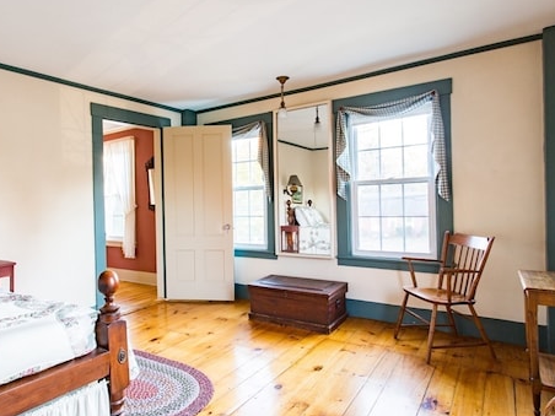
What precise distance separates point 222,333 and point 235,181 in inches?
78.2

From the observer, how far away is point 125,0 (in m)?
2.30

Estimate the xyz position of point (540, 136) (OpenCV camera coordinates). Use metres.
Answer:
(2.03, -0.56, 3.24)

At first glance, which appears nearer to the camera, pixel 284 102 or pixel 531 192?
pixel 531 192

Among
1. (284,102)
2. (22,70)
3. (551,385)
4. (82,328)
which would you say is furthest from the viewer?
(284,102)

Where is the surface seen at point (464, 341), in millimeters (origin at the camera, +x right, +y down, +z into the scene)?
(1527, 1105, 3364)

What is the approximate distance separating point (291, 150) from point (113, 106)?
2033mm

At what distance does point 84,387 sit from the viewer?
1435mm

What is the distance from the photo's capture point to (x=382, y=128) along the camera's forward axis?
392 cm

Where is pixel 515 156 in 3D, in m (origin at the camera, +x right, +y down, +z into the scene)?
(1.90, -0.42, 3.34)

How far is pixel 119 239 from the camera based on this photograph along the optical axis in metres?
5.85

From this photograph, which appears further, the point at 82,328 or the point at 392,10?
the point at 392,10

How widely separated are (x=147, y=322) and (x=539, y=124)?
3842mm

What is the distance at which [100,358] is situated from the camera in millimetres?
1486

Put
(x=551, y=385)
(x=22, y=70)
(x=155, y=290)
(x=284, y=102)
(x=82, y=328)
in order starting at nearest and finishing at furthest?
1. (x=82, y=328)
2. (x=551, y=385)
3. (x=22, y=70)
4. (x=284, y=102)
5. (x=155, y=290)

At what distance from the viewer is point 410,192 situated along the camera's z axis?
149 inches

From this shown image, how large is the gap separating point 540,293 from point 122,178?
203 inches

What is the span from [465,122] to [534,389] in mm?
2128

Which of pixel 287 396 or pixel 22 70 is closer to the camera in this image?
pixel 287 396

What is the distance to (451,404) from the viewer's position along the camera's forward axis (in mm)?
2349

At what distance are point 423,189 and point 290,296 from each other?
1.59 meters

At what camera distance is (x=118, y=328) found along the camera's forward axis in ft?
5.18

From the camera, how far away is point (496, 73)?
3.38 meters
